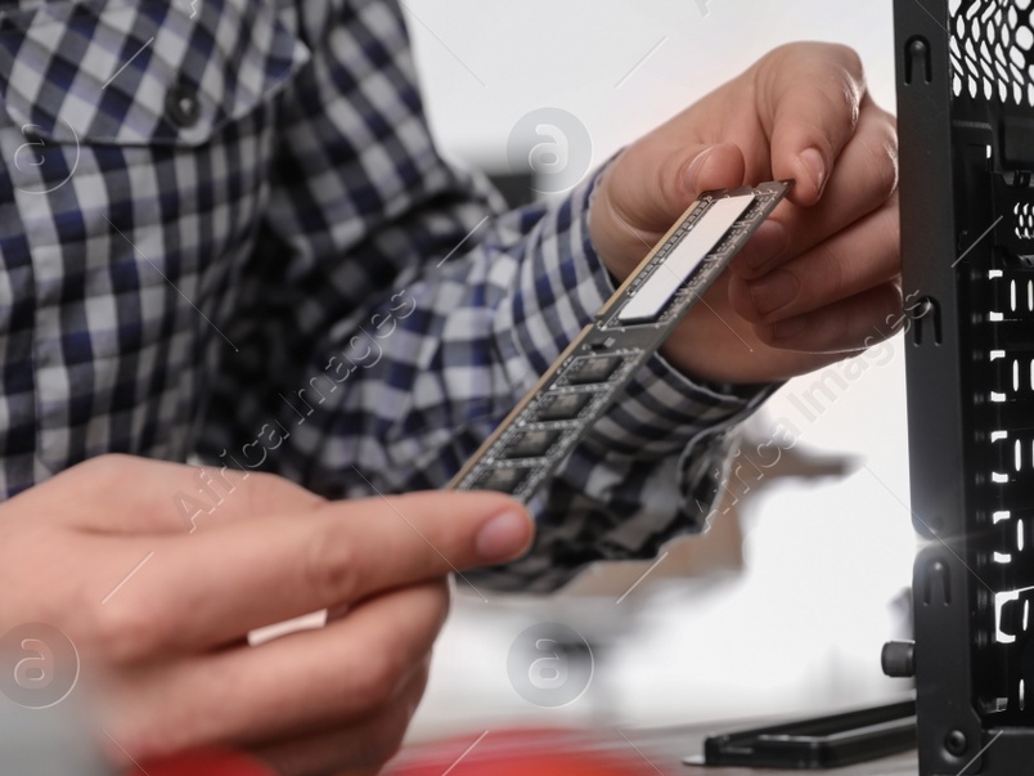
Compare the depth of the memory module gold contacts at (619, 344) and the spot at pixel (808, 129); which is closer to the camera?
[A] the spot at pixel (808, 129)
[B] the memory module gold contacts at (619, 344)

[B] the memory module gold contacts at (619, 344)

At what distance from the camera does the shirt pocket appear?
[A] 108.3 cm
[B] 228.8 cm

[A] 108.3 cm

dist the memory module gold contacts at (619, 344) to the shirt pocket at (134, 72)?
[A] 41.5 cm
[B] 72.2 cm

[A] 41.5 cm

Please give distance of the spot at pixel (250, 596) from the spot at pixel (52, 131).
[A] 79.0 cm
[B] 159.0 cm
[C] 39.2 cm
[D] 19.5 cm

[C] 39.2 cm

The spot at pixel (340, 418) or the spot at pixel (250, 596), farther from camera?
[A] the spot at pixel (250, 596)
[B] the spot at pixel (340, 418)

[B] the spot at pixel (340, 418)

